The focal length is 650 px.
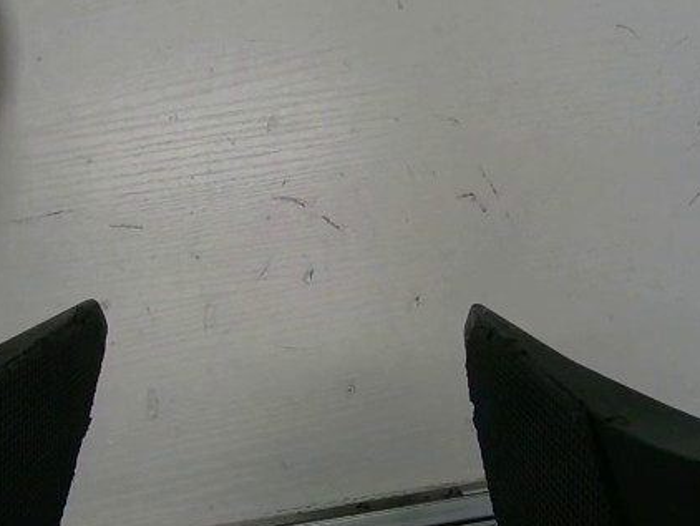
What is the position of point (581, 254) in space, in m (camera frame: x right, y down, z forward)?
(0.107, -0.004, 0.310)

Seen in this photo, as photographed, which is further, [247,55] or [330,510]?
[247,55]

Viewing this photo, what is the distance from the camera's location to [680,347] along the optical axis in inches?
12.05

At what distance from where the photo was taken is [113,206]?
305 millimetres

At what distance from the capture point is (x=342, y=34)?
0.319 metres

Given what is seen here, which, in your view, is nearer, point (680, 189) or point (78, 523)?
point (78, 523)

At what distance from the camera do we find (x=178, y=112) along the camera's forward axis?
0.312 metres

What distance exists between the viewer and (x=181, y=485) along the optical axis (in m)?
0.292

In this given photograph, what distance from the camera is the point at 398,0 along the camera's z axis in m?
0.322

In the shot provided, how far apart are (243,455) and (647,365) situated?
18.9 cm

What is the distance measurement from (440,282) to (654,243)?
0.102m

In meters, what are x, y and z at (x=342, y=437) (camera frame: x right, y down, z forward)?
(-0.004, 0.079, 0.297)

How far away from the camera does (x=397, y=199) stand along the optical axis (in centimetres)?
31.0

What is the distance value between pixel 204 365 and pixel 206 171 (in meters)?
0.092

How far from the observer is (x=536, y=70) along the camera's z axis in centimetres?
32.0

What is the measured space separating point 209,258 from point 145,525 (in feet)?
0.408

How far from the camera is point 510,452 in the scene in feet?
0.386

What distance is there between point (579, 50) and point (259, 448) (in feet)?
0.802

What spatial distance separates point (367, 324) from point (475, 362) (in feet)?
0.530

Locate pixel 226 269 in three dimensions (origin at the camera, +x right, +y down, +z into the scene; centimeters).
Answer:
(-5.8, 0.3, 30.3)
